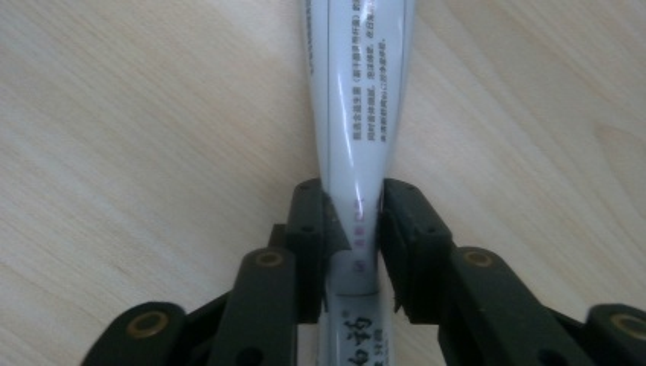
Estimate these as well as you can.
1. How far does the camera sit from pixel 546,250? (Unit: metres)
I'd estimate 0.137 m.
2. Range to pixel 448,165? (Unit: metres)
About 0.131 m from the camera.
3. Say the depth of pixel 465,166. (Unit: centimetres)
Approximately 13.1 cm.
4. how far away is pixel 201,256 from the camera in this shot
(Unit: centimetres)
Close to 12.8 cm.
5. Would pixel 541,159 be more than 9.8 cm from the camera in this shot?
Yes.
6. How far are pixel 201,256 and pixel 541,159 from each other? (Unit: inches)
My estimate is 5.5 in.
